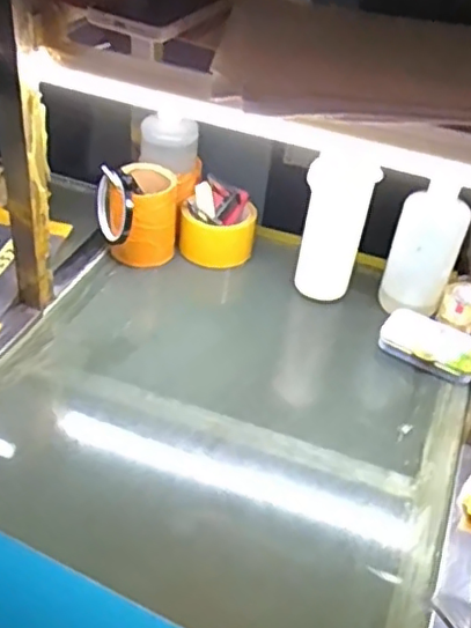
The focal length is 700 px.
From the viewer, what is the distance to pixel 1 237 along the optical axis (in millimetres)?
854

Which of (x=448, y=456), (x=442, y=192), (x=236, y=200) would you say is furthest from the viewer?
(x=236, y=200)

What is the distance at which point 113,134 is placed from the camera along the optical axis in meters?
0.955

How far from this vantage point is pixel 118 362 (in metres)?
0.756

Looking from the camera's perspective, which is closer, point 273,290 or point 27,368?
point 27,368

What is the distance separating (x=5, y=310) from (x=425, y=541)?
1.600 feet

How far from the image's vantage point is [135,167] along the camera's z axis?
88.2cm

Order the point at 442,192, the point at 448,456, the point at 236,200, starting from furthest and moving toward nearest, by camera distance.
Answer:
the point at 236,200 → the point at 442,192 → the point at 448,456

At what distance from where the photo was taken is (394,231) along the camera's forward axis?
834mm

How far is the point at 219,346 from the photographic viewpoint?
2.630 ft

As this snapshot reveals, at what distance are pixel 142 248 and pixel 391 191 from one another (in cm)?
29.9

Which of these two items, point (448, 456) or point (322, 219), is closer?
point (448, 456)

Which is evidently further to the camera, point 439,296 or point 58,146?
point 58,146

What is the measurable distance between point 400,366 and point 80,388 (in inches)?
13.74

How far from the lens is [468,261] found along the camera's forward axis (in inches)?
34.33

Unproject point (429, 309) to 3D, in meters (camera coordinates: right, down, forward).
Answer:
(0.227, -0.004, 0.839)

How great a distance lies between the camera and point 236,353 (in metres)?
0.798

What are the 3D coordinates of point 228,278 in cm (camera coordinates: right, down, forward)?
(-0.9, -4.5, 91.5)

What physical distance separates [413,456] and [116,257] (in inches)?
16.77

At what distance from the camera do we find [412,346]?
80.1 cm

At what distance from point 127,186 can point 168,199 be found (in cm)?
5.7

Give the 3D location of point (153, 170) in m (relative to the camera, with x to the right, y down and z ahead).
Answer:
(-0.103, -0.177, 0.889)

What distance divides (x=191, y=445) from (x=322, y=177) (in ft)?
1.084
